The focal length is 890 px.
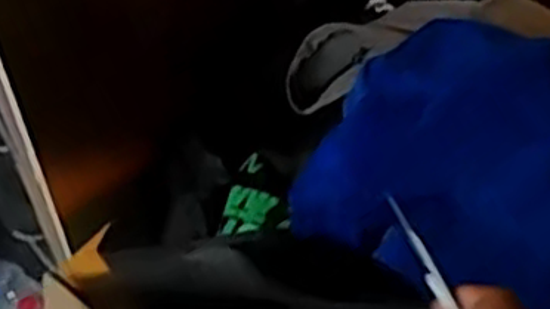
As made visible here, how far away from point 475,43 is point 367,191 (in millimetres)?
206

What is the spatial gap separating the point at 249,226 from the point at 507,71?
0.33 metres

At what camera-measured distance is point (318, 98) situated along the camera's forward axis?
116.4 cm

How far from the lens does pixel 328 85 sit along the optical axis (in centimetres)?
116.2

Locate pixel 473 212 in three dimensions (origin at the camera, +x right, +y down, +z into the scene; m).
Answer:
(0.202, 0.059, 0.902)

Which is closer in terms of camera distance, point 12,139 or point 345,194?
point 345,194

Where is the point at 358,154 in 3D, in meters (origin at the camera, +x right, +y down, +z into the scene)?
(0.088, 0.000, 0.938)

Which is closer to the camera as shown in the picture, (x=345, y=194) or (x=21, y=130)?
(x=345, y=194)

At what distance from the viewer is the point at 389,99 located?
37.76 inches

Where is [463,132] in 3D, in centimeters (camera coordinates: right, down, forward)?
(19.6, -2.3, 91.5)

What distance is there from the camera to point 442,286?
552 mm

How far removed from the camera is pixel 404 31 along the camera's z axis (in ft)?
3.61

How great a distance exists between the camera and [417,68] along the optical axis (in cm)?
97.0

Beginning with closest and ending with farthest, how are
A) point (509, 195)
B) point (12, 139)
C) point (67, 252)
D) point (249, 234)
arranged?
1. point (509, 195)
2. point (249, 234)
3. point (12, 139)
4. point (67, 252)

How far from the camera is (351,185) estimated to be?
3.054ft

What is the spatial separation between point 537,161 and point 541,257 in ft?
0.32

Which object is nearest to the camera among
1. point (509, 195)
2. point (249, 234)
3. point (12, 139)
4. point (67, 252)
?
point (509, 195)

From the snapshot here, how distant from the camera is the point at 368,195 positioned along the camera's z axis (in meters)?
0.92

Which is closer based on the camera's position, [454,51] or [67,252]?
[454,51]

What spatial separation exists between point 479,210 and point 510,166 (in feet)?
0.18

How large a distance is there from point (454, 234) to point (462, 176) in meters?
0.06

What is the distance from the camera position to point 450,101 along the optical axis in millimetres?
934

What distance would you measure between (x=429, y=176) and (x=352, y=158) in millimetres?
83
